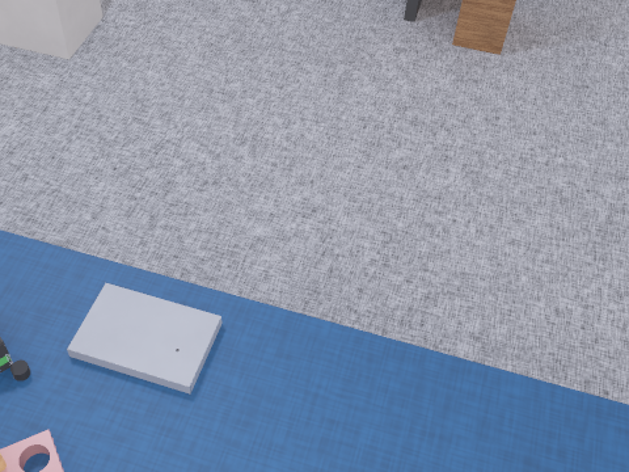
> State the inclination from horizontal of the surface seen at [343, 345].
0°
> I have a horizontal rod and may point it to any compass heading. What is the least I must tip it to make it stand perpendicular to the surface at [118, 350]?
90°
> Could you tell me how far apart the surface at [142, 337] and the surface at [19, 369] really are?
12.8 cm
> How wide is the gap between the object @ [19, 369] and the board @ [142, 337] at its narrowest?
4.1 cm
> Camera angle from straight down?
40°
